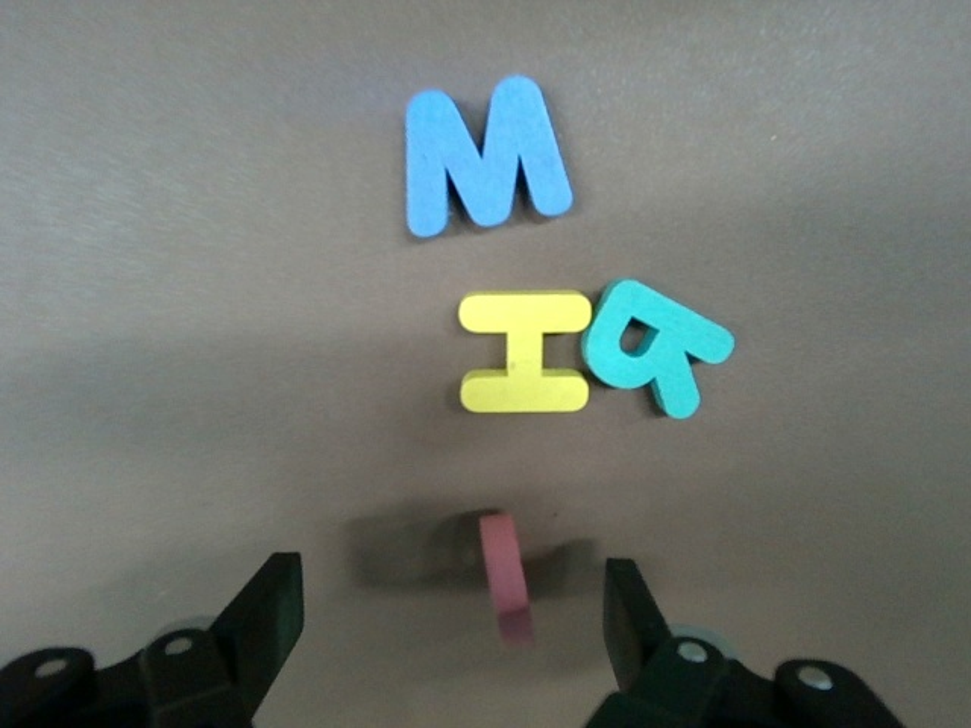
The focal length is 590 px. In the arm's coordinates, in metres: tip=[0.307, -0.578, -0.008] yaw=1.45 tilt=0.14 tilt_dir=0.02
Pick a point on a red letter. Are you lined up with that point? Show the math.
Red letter: at (504, 577)
Where the gripper would land: (453, 589)
Gap right in the picture ≈ 0.013 m
Gap up in the picture ≈ 0.017 m
Picture right, in the arm's axes = (cos(yaw), sin(yaw)) = (cos(1.45), sin(1.45)) = (0.121, 0.993)
Picture up, in the arm's axes = (-sin(yaw), cos(yaw)) = (-0.993, 0.121)
Move = gap right * picture right + gap up * picture up = 0.013 * (0.121, 0.993) + 0.017 * (-0.993, 0.121) = (-0.015, 0.015) m
Goal = tip + move = (0.307, -0.578) + (-0.015, 0.015) = (0.292, -0.563) m
Length of the move = sqrt((-0.015)^2 + 0.015^2) = 0.021 m
Lined up (within 0.02 m)? 0.021 >= 0.02, so no
